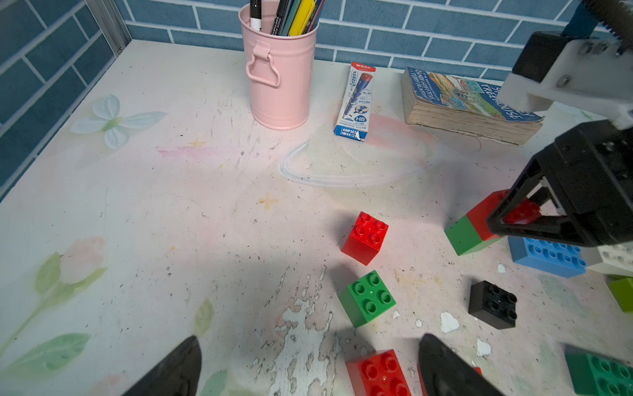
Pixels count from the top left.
Still short of the small green brick located at x=366, y=297 after the jaws advance 6 cm straight ahead?
Answer: Yep.
What's the horizontal offset of the pink cup located at x=280, y=56 from the tool tip in this view? Measure in cm.
Answer: 3.4 cm to the left.
Figure out whether the small green brick located at x=366, y=297 lies left or right of the hand.
Answer: Right.
What's the along-axis gap between the gripper tips and the pink cup located at x=280, y=56? Measure in cm.
Answer: 24.9 cm.
In the tool frame, what's the up-or-down component of the offset to the pink cup located at x=280, y=56 from the tool axis? Measure in cm.
Answer: 12.2 cm up.
